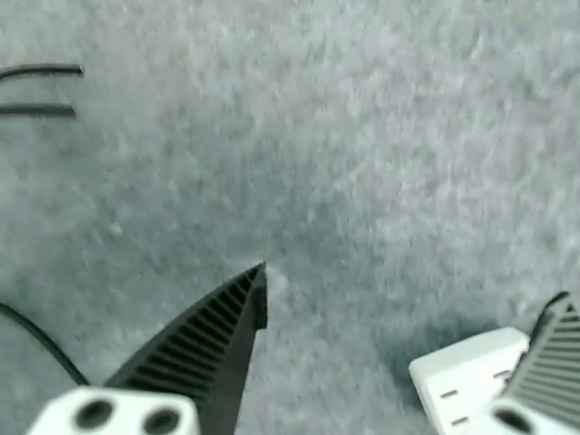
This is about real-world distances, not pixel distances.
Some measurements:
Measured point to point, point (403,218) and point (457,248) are 27 mm apart.
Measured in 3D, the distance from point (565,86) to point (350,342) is 152 mm.
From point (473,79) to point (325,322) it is 133 mm.
